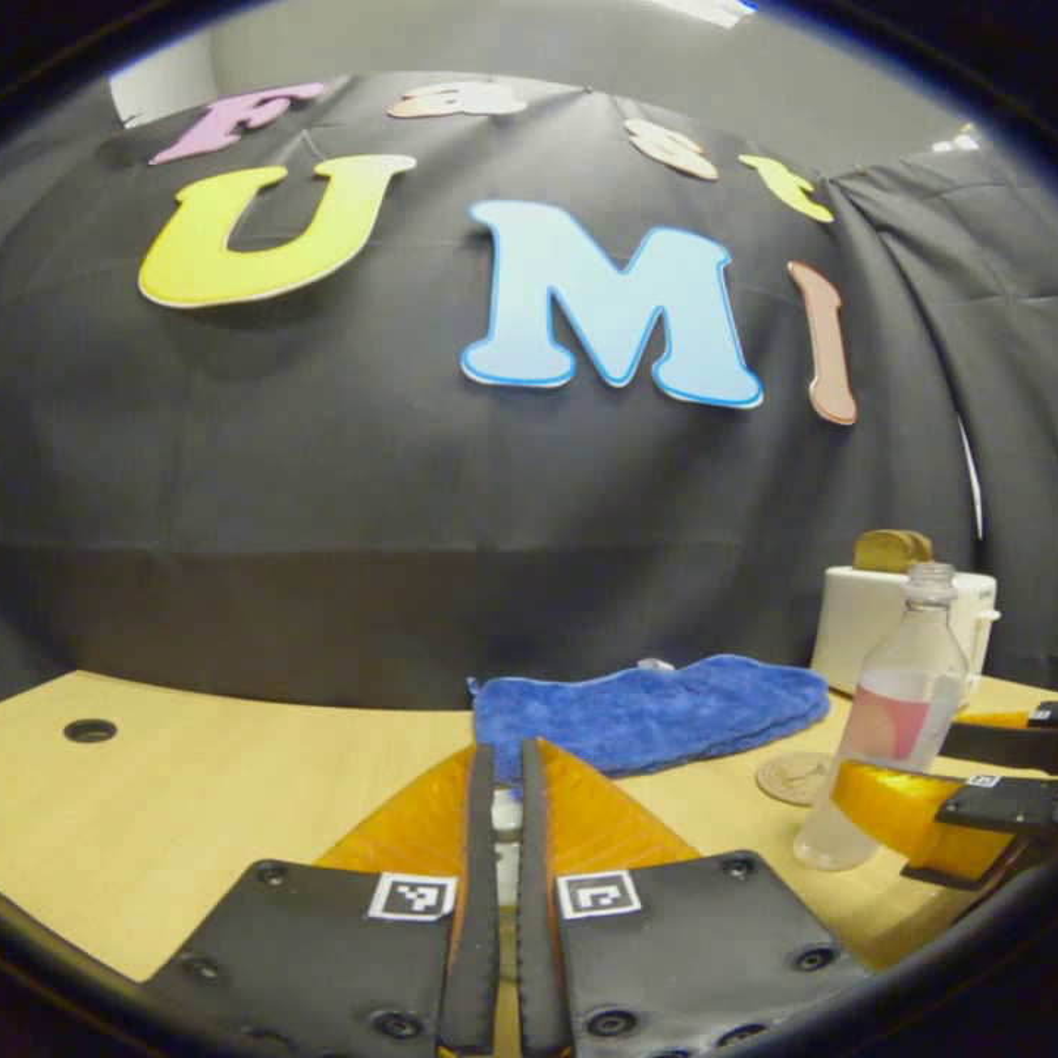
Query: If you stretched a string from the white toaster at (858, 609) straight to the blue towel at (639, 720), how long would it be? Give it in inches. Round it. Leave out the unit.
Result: 12
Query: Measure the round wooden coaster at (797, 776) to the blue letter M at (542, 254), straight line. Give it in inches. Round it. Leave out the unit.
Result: 26
